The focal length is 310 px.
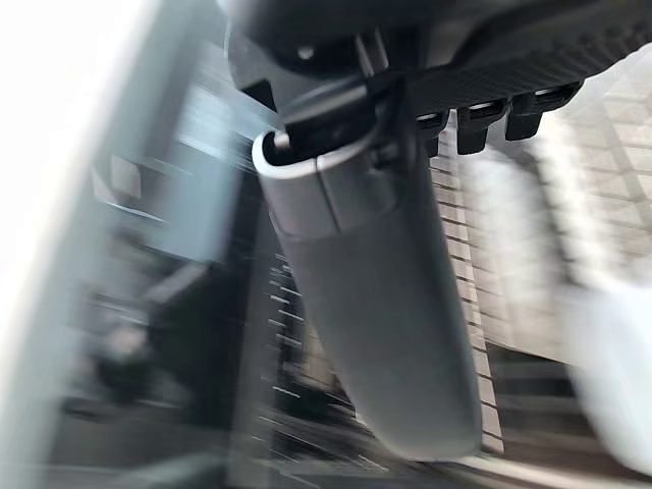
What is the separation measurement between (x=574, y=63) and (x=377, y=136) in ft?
0.129

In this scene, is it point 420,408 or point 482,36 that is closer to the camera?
point 482,36

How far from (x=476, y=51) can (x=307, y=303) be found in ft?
0.178

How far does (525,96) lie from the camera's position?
9.2cm

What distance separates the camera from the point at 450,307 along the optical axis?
63 millimetres

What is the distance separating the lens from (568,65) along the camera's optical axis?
0.055 metres

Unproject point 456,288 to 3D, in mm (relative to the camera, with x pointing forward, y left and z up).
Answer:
(67, -27, -9)

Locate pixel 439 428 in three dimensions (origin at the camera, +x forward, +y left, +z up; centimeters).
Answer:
(7.2, -2.5, -4.2)

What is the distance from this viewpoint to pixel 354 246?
55 millimetres

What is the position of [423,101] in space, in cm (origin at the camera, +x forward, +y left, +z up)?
(6.5, -1.9, 3.1)

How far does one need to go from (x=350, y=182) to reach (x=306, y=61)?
19 millimetres

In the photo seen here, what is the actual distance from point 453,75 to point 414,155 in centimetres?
1.6

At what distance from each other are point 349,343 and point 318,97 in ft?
0.152

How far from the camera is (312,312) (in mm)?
66

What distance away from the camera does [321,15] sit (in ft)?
0.137

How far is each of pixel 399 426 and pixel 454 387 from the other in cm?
1.6

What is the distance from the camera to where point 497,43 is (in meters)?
0.047

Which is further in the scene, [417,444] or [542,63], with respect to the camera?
[417,444]

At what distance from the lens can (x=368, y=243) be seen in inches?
2.16

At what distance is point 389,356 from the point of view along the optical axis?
6.3cm

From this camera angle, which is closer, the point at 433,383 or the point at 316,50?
the point at 316,50
